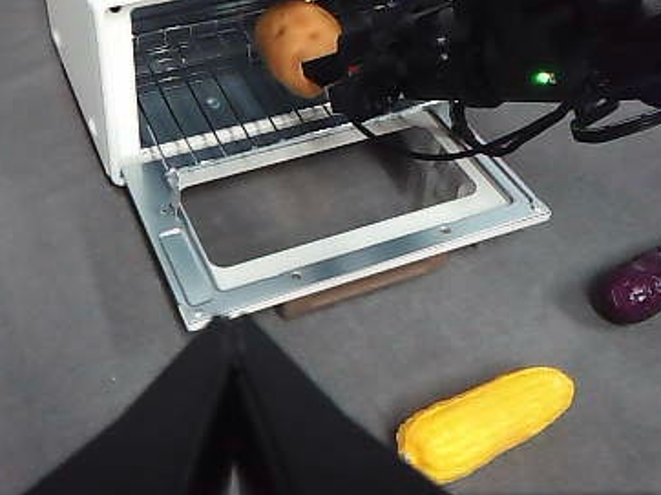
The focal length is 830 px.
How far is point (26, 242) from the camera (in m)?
0.65
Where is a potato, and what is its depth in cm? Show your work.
Location: (293, 41)
Edges: (280, 82), (308, 0)
Size in the image = √((308 − 280)² + (82 − 0)²) = 87 px
Actual size ≈ 7.0 cm
Depth = focal length × actual size ÷ size in the image = 830 × 7.0 ÷ 87 = 66.8 cm
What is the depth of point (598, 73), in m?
0.45
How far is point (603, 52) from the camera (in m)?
0.45
